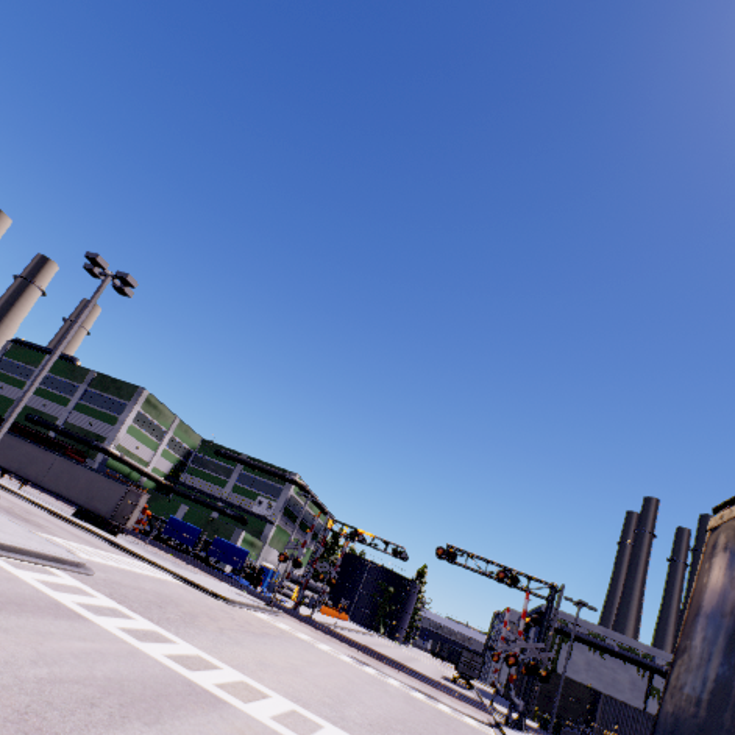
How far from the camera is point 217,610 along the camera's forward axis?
2149 centimetres

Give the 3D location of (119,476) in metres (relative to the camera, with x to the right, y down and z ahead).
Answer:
(-30.20, 13.55, 57.01)

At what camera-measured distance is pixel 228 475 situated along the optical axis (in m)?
68.1

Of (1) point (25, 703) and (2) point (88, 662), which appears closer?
(1) point (25, 703)

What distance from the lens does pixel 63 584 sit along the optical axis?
12429mm

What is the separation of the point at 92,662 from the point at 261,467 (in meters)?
59.8

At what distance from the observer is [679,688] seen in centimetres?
381

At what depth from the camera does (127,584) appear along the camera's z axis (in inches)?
676

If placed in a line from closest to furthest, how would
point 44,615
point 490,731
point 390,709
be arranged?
point 44,615 → point 390,709 → point 490,731

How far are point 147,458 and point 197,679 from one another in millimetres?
57330

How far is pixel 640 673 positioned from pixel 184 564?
148 ft

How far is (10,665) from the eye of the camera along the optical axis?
6.21m

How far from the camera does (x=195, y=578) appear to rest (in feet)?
96.5

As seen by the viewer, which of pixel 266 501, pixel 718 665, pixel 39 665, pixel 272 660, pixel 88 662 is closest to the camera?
pixel 718 665

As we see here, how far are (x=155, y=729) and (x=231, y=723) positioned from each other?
2.12 m

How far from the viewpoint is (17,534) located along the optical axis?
15.1 m

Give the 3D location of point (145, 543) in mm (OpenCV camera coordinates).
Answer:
(-18149, 14560, 38118)

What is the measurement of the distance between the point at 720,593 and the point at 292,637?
25.3 meters

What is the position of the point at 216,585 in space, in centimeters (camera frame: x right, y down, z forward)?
(-994, 1436, 3062)

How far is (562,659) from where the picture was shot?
50365mm

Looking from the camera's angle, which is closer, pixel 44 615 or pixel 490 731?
pixel 44 615

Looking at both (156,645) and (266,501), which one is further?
(266,501)

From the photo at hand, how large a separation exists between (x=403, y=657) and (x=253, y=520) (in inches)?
977
